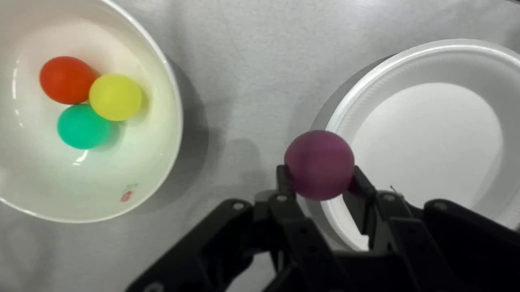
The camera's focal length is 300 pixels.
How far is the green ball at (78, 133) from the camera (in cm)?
23.6
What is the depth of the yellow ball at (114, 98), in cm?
25.0
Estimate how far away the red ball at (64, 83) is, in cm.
23.8
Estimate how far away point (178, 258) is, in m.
0.092
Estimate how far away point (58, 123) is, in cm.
24.5
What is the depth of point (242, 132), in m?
0.297
